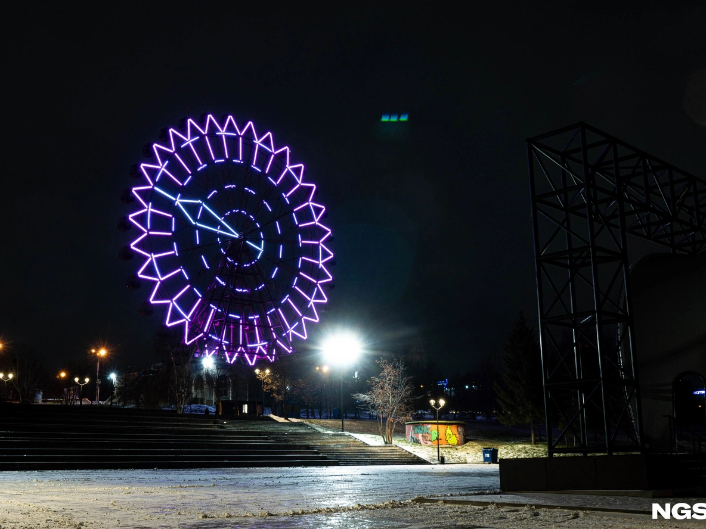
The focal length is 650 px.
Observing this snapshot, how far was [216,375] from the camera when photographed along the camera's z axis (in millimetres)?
57177

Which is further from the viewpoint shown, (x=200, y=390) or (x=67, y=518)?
(x=200, y=390)

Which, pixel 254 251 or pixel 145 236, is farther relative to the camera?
pixel 254 251

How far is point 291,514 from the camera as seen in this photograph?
292 inches

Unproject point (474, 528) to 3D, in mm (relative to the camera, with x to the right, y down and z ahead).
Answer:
(1128, 2448, 6011)

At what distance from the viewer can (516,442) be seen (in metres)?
39.9

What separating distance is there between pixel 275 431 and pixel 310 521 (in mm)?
25778

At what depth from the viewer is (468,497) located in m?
10.00

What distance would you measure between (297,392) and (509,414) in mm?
22037

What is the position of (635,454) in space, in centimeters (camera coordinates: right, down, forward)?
(494, 333, 1126)

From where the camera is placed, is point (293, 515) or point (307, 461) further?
point (307, 461)

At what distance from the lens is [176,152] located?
1303 inches

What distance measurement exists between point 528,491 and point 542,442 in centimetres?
3060

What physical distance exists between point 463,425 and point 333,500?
30.3 m

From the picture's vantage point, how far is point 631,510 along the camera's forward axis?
7.74m

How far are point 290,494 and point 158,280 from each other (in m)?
22.5

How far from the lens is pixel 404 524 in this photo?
6340 millimetres

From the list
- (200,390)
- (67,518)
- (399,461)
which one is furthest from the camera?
(200,390)

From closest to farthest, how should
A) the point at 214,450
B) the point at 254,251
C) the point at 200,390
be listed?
1. the point at 214,450
2. the point at 254,251
3. the point at 200,390

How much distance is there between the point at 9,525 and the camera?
6.23 meters

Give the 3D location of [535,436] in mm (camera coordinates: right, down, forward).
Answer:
(12055, 11394, 42758)

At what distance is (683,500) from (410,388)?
36034 mm

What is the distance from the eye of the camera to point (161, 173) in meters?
31.9
